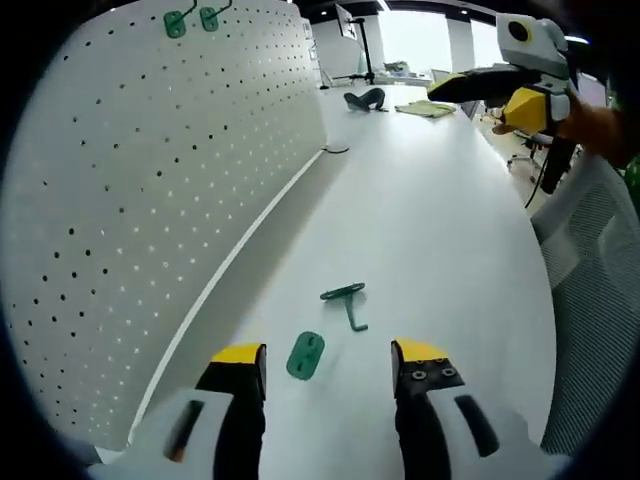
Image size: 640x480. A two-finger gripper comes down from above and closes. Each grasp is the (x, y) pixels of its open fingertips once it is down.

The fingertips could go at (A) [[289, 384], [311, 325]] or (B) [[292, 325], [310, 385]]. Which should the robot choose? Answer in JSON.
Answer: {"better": "A", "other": "slips"}

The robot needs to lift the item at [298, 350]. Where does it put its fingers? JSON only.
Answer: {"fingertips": [[286, 398], [321, 314]]}

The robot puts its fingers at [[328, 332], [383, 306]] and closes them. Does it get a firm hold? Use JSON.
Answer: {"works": false, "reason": "misses"}

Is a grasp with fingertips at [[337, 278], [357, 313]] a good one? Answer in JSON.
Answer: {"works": true}

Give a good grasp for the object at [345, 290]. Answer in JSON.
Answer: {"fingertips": [[340, 284], [347, 307]]}

